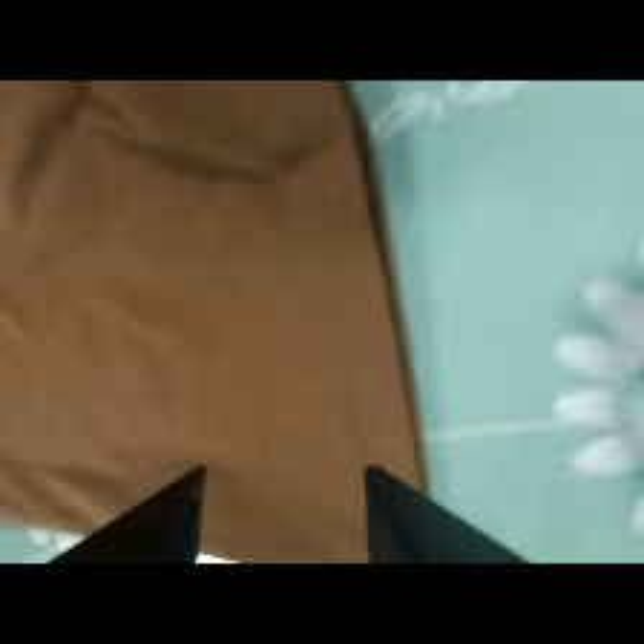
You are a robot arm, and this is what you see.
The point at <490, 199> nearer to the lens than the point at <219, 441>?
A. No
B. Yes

B

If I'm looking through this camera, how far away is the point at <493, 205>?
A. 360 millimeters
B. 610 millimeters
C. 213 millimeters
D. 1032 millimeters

C

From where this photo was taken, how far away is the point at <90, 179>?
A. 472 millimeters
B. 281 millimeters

B

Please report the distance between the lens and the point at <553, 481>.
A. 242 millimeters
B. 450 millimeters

A

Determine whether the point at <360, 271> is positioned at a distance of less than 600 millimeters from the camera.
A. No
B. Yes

B

